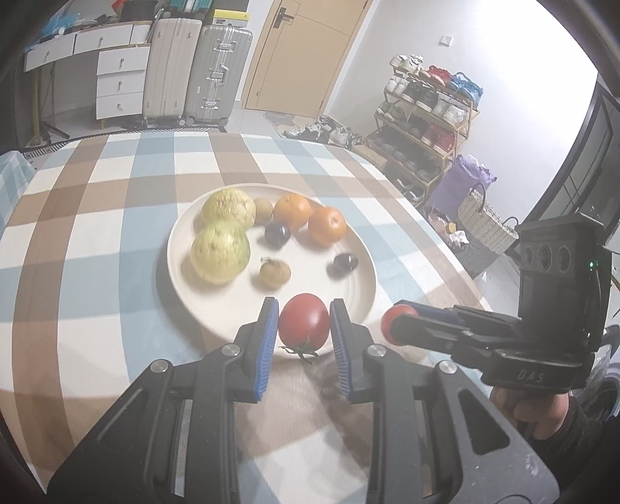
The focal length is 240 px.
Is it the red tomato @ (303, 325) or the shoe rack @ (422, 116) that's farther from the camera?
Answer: shoe rack
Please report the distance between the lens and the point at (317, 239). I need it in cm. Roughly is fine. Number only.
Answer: 26
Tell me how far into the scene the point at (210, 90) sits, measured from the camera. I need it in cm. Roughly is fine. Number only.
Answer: 127
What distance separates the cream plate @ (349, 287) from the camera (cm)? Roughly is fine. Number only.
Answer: 24
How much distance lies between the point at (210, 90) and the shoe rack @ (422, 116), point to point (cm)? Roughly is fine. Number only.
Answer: 150
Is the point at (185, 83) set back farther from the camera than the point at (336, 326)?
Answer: yes
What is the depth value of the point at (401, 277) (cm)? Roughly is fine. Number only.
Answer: 29
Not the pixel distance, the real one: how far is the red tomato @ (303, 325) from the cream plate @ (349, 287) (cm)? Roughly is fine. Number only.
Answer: 13
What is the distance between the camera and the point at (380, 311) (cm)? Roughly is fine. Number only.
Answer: 24
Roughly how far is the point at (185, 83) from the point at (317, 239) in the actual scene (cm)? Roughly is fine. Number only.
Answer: 157
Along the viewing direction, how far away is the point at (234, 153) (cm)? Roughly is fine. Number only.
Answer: 37
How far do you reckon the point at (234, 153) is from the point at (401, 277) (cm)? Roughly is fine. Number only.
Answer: 32
